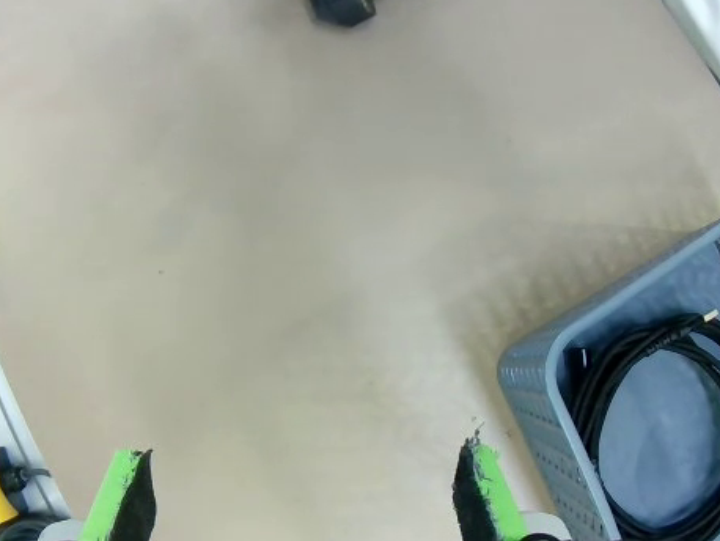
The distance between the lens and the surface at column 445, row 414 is 35.3 centimetres.
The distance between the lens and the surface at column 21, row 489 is 45.4 centimetres.
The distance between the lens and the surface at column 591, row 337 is 35.8 centimetres.
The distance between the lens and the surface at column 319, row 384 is 35.4 centimetres.
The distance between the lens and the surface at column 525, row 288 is 36.5 centimetres.
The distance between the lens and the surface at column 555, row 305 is 36.4 centimetres.
